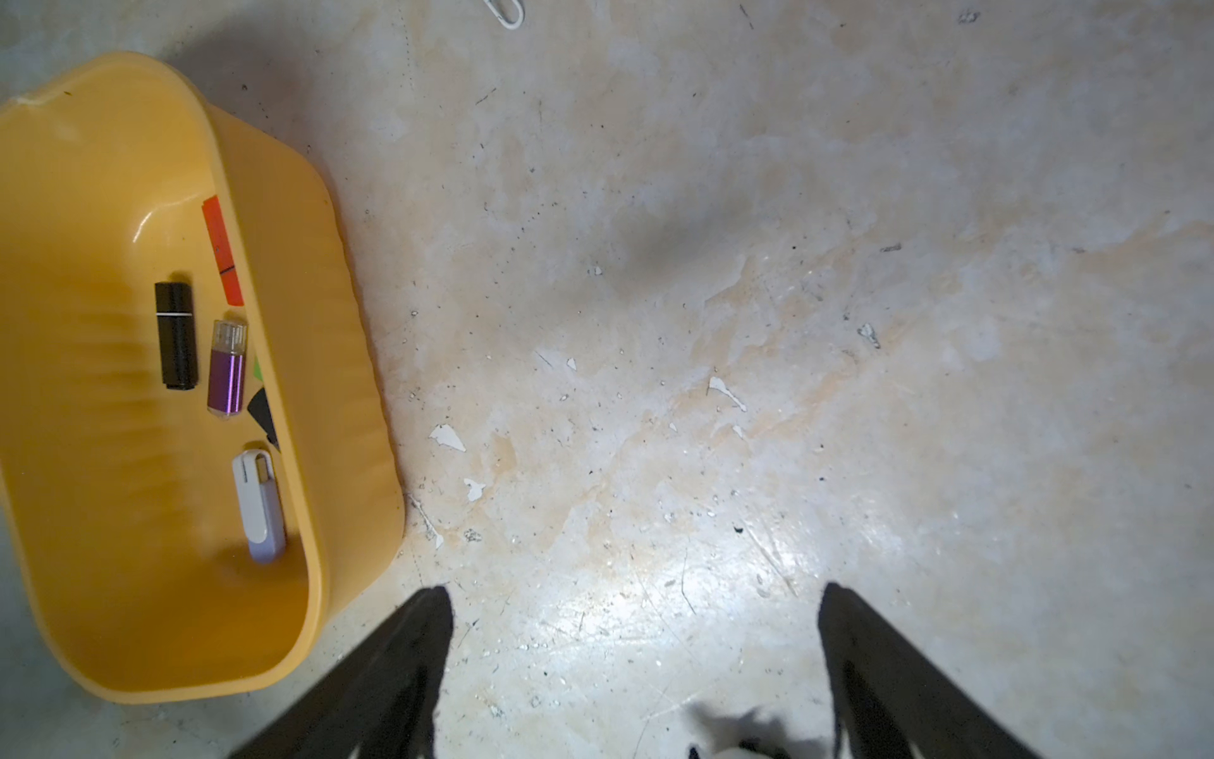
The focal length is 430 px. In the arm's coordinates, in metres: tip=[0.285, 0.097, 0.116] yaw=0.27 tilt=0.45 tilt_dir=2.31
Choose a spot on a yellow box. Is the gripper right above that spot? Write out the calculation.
Yellow box: at (315, 393)
Spot straight below the gripper: (666, 475)
Gap right in the image ~ -0.144 m
Gap up in the image ~ 0.037 m
Image right, in the arm's axes = (cos(yaw), sin(yaw)) = (cos(0.27), sin(0.27)) = (0.964, 0.267)
Image up, in the arm's axes = (-sin(yaw), cos(yaw)) = (-0.267, 0.964)
Move = gap right * image right + gap up * image up = -0.144 * (0.964, 0.267) + 0.037 * (-0.267, 0.964) = (-0.149, -0.003) m
New position = tip + move = (0.285, 0.097) + (-0.149, -0.003) = (0.136, 0.094) m
Distance to move = sqrt((-0.149)**2 + (-0.003)**2) = 0.149 m
Lined up (within 0.02 m)? 0.149 >= 0.02, so no
